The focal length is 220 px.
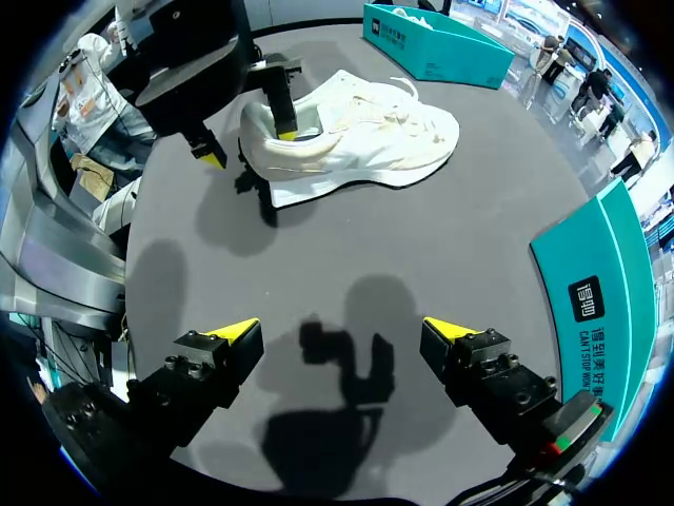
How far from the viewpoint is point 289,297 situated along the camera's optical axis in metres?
0.225

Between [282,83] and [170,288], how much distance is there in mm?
271

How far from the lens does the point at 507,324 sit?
0.205 meters

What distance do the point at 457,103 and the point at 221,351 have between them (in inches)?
20.68

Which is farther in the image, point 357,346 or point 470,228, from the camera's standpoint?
point 470,228

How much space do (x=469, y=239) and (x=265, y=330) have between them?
259 millimetres

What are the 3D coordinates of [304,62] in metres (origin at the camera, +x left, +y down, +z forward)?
(0.093, -0.454, 0.423)

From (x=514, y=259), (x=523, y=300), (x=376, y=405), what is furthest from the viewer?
(x=514, y=259)

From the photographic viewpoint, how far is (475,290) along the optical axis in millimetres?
223

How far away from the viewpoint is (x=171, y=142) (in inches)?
12.90

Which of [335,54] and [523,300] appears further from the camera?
[335,54]

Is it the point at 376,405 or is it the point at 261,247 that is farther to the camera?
the point at 261,247

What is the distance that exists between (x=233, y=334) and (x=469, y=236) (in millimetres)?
269

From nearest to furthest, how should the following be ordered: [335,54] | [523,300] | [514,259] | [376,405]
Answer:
[376,405] → [523,300] → [514,259] → [335,54]

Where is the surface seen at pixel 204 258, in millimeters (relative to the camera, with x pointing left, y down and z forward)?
(170, 20, 240)

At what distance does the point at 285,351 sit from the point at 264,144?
0.672ft

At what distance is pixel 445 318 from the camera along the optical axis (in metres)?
0.213

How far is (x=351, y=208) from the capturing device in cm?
26.2

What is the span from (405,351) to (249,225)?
22.9 cm

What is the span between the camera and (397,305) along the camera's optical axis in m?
0.221

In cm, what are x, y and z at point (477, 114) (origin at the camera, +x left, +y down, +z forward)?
(-28.4, -26.9, 34.6)

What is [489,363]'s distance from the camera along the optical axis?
62 millimetres

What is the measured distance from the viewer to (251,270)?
0.772 ft
